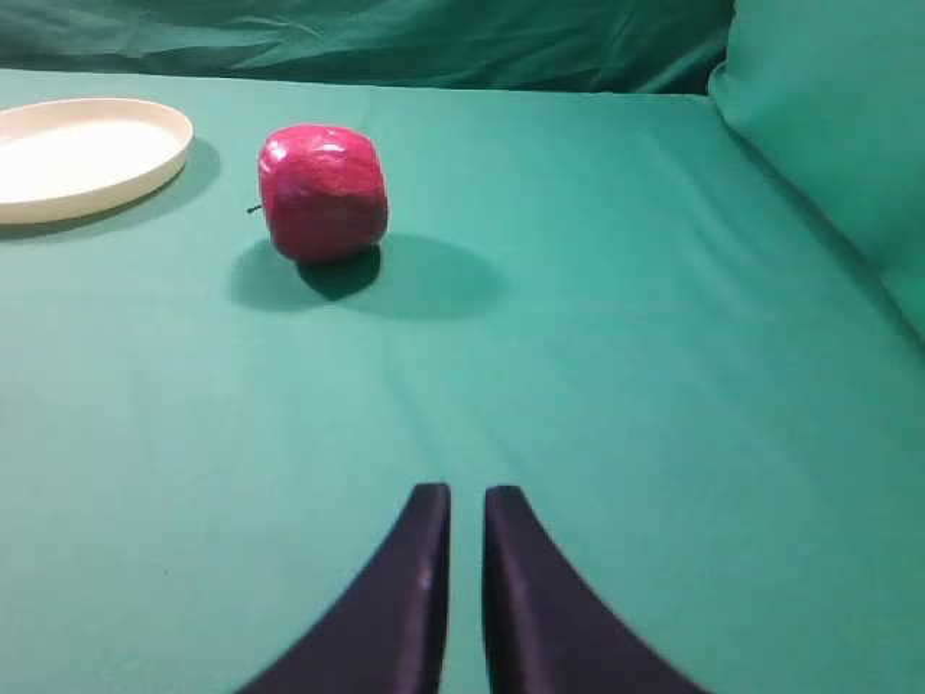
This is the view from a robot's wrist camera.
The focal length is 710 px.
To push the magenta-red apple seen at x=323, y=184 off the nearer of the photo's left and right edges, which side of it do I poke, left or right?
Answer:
Right
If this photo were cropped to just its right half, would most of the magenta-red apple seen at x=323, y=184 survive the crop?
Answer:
No
